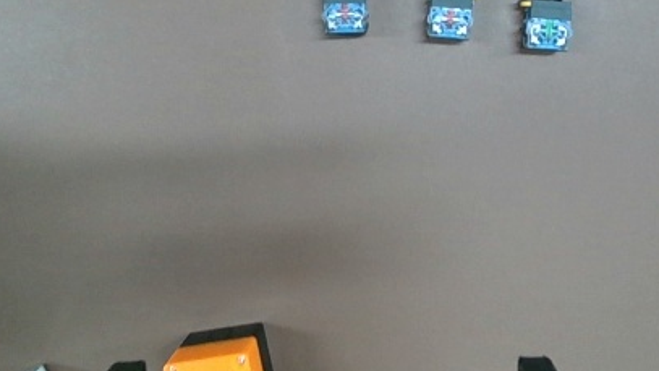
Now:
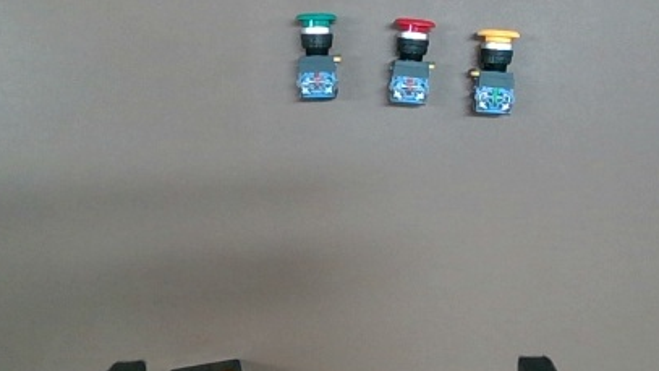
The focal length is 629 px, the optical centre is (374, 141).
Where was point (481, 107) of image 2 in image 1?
[533, 43]
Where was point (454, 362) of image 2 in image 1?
[498, 328]
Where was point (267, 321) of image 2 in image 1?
[293, 282]
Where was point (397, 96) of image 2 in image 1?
[436, 30]
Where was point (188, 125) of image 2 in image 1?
[203, 66]
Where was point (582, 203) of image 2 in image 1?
[646, 153]
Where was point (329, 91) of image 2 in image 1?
[359, 25]
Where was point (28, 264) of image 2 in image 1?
[35, 219]
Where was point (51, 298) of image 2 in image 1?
[60, 256]
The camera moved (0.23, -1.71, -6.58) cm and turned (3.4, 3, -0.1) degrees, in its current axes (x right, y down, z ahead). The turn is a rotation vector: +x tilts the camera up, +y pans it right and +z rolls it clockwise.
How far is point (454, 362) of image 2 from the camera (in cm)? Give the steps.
Match in image 1: (498, 328)
Lens distortion: small
With the camera's turn undone = (498, 328) rotated by (-3.4, -3, 0.1) degrees = (466, 368)
Parallax in x = 466 − 454 = 12 px
Pixels from centre = 466 − 374 = 92 px
Depth = (focal length × move right − pixels from centre × move ahead) / parallax = (629 × 0.23 − 92 × (-6.58)) / 12 = (144.67 − (-605.36)) / 12 = 750.03 / 12 = 62.5 cm
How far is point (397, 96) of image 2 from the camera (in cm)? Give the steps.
Match in image 1: (436, 30)
Lens distortion: small
With the camera's turn undone = (436, 30) rotated by (-3.4, -3, 0.1) degrees = (403, 69)
Parallax in y = 69 − 96 = -27 px
Pixels from centre = 69 − 141 = -72 px
Depth = (focal length × move down − pixels from centre × move ahead) / parallax = (629 × (-1.71) − (-72) × (-6.58)) / (-27) = (-1075.59 − 473.76) / (-27) = -1549.35 / (-27) = 57.4 cm
